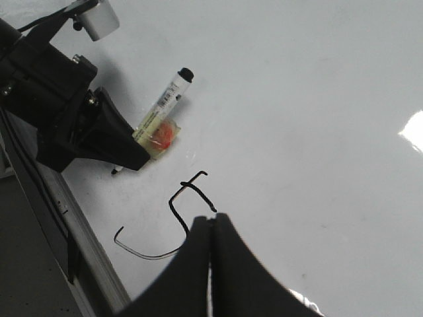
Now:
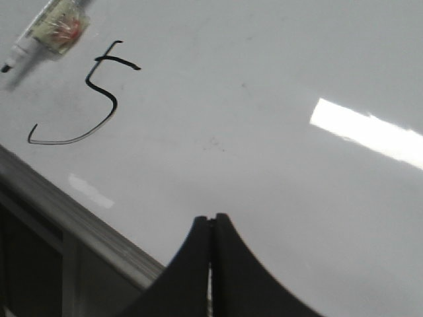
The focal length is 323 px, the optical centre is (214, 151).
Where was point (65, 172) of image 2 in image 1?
[136, 284]
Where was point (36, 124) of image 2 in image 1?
[123, 226]
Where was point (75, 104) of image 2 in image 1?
[156, 221]
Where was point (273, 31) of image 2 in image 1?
[350, 230]
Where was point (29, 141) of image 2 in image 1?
[115, 240]
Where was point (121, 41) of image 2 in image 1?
[206, 174]
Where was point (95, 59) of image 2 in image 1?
[180, 183]
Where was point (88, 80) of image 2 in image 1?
[171, 202]
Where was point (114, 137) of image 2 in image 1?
hidden
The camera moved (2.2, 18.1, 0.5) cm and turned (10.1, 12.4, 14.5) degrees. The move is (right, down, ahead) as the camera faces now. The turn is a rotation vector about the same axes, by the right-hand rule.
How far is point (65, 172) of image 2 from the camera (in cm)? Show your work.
In image 1: (136, 284)
Lens distortion: small
Without the rotation = (136, 284) rotated by (-10.1, -12.4, -14.5) degrees = (96, 398)
Disparity in y = 398 - 172 = 226 px
Pixels from centre = 398 - 151 = 247 px
Depth = (focal length · move down - pixels from centre · move ahead) / disparity = (323 · 18.1 - 247 · 0.5) / 226 = (5846.3 - 123.5) / 226 = 5722.8 / 226 = 25.3 cm
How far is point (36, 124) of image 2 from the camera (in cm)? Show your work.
In image 1: (123, 226)
Lens distortion: small
Without the rotation = (123, 226) rotated by (-10.1, -12.4, -14.5) degrees = (66, 333)
Disparity in y = 333 - 124 = 209 px
Pixels from centre = 333 - 151 = 182 px
Depth = (focal length · move down - pixels from centre · move ahead) / disparity = (323 · 18.1 - 182 · 0.5) / 209 = (5846.3 - 91) / 209 = 5755.3 / 209 = 27.5 cm
